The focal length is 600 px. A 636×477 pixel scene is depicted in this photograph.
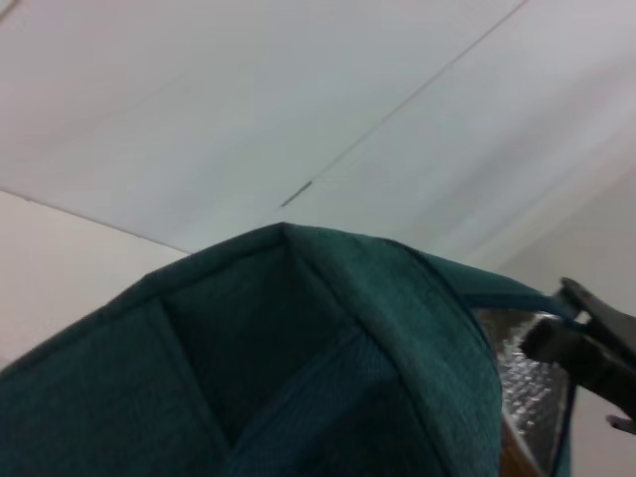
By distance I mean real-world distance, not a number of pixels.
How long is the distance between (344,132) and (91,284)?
0.289 m

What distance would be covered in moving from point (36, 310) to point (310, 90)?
0.924 feet

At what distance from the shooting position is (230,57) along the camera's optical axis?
0.435 meters

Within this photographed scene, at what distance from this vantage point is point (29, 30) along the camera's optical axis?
336 millimetres

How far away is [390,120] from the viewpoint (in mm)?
634

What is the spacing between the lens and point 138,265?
1.695ft

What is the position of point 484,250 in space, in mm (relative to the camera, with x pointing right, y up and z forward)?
(377, -24, 1331)

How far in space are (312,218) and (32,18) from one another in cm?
42.8

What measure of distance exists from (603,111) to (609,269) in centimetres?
66.4

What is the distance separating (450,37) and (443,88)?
7.9cm

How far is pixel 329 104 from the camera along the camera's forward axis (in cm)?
55.0

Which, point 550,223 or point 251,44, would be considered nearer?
point 251,44

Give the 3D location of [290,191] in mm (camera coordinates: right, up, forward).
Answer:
(-23, 52, 640)

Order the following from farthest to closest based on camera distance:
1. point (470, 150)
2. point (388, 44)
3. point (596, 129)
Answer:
point (596, 129), point (470, 150), point (388, 44)

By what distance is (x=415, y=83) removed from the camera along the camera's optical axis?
1.985ft

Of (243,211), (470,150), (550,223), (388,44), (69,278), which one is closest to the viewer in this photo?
(69,278)

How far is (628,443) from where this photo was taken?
1.506 metres

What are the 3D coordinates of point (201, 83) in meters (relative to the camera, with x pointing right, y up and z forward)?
(-0.080, 0.113, 0.440)

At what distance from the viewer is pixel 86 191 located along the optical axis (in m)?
0.466

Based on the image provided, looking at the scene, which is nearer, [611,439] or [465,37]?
[465,37]

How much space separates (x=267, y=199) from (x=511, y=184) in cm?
57.7

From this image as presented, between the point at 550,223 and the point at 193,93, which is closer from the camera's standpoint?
the point at 193,93

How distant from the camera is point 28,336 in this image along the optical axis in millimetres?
341
